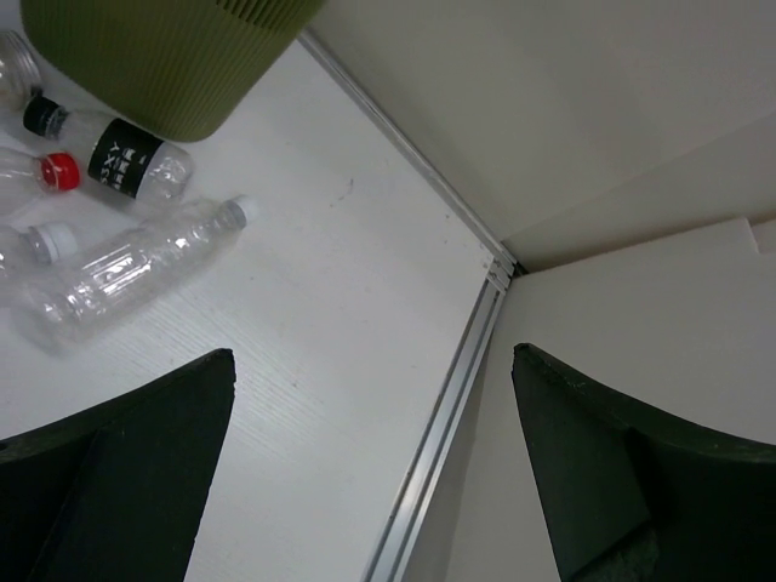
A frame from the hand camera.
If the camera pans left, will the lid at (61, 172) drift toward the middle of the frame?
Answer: yes
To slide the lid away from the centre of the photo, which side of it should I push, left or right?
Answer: right
